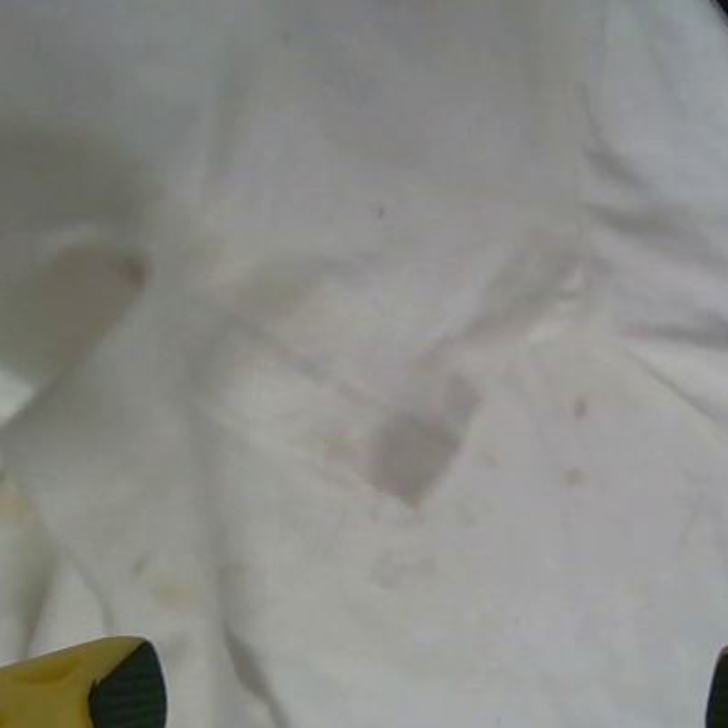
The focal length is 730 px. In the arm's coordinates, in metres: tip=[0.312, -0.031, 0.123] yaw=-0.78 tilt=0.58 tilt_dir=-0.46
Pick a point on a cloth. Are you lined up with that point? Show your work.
Cloth: at (411, 346)
Going straight down, the gripper lands at: (204, 441)
Error right in the image ≈ 0.060 m
Error up in the image ≈ 0.019 m
Image right, in the arm's axes = (cos(yaw), sin(yaw)) = (cos(-0.78), sin(-0.78)) = (0.711, -0.703)
Image up, in the arm's axes = (-sin(yaw), cos(yaw)) = (0.703, 0.711)
Move = error right * image right + error up * image up = 0.060 * (0.711, -0.703) + 0.019 * (0.703, 0.711) = (0.056, -0.029) m
New position = tip + move = (0.312, -0.031) + (0.056, -0.029) = (0.368, -0.060) m
Length of the move = sqrt(0.056^2 + (-0.029)^2) = 0.063 m
Lined up (within 0.02 m)? 0.063 >= 0.02, so no
